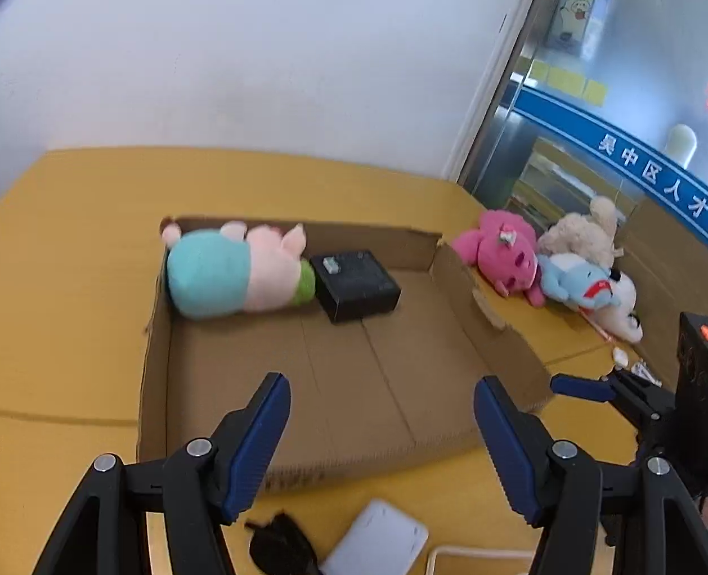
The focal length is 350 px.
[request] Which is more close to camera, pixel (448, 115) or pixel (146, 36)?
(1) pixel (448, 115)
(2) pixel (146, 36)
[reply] 2
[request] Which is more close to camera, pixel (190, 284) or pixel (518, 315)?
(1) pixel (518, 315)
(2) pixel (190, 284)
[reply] 2
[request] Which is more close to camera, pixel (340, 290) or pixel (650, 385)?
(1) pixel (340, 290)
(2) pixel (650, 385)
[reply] 2
